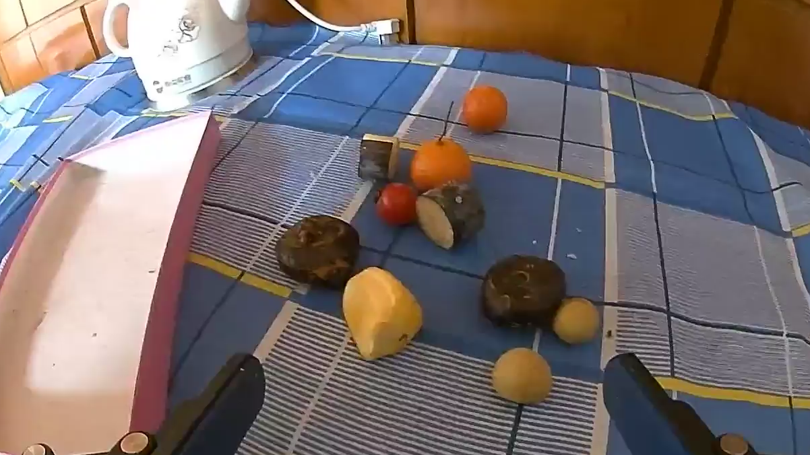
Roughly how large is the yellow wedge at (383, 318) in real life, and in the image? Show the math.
Actual size ≈ 4.4 cm
Endpoints: (360, 271), (400, 350)
Apparent size = sqrt((400 - 360)^2 + (350 - 271)^2) = 89 px
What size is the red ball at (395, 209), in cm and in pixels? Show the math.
Actual size ≈ 2.7 cm
Endpoints: (395, 226), (397, 182)
Apparent size = sqrt((397 - 395)^2 + (226 - 182)^2) = 44 px
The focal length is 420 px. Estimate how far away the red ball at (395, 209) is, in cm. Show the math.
Depth = focal length * actual size / apparent size = 420 * 2.7 / 44 = 25.8 cm
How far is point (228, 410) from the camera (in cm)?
7.9
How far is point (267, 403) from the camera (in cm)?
17.5
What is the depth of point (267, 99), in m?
0.375
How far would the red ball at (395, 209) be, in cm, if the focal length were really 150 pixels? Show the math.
Depth = focal length * actual size / apparent size = 150 * 2.7 / 44 = 9.2 cm
